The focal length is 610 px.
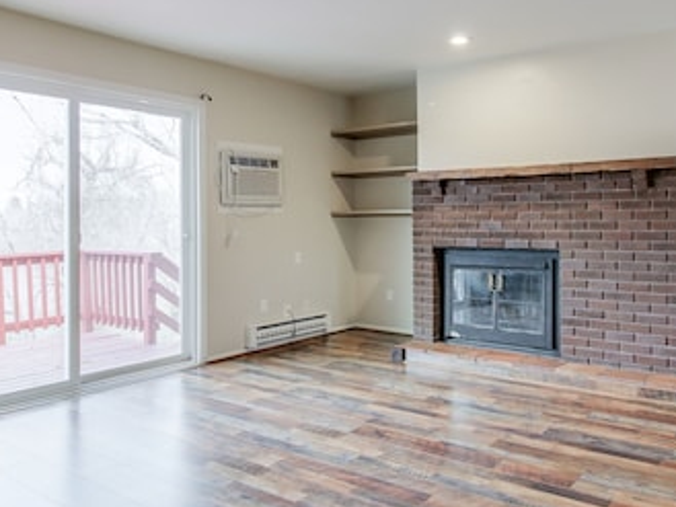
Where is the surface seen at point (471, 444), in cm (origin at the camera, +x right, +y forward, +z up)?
(70, 321, -99)

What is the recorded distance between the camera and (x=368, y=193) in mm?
6502

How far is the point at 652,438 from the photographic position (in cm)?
323

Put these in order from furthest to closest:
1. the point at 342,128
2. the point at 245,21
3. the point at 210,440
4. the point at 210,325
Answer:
the point at 342,128 > the point at 210,325 > the point at 245,21 > the point at 210,440

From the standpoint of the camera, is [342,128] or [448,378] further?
[342,128]

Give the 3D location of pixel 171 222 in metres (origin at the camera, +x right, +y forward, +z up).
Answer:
(-1.32, 5.00, 0.25)

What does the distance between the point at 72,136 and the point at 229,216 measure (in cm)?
143

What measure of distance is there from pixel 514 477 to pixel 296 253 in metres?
3.54

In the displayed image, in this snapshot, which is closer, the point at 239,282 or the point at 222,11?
the point at 222,11

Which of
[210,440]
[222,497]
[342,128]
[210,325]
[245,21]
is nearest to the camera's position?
[222,497]

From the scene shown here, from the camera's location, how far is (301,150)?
5981 mm

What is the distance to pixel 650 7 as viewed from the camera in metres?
3.61

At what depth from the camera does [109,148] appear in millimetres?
4566

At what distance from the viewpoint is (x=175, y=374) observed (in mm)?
4846

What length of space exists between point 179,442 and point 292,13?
2630 millimetres

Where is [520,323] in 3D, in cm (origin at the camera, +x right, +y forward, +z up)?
(142, 470, -54)

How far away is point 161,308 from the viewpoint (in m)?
5.01

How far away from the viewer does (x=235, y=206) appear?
17.6ft

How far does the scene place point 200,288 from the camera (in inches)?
201

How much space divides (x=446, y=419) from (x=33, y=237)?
290 centimetres

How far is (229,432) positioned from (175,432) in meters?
0.30

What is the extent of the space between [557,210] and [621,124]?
0.75 metres

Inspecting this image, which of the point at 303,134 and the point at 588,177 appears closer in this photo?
the point at 588,177
